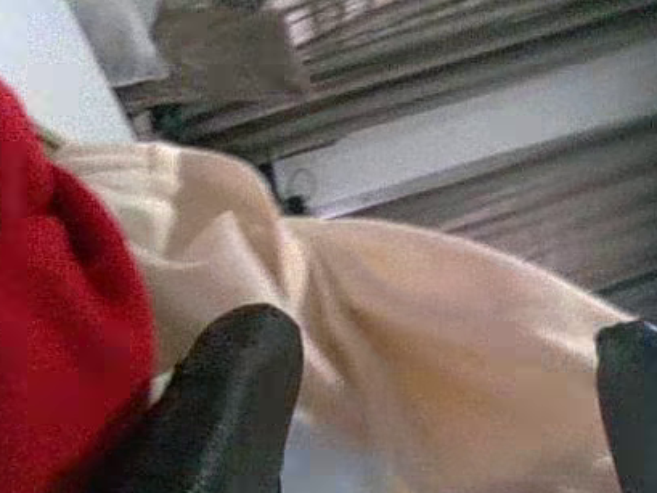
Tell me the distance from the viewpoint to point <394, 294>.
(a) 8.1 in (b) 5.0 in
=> b
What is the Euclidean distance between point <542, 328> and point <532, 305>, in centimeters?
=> 0.5 cm
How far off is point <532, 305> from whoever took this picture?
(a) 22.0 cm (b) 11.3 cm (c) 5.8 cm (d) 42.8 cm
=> b
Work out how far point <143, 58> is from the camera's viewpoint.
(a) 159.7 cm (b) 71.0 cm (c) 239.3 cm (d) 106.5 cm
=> d
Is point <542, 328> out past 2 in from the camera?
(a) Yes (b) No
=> a
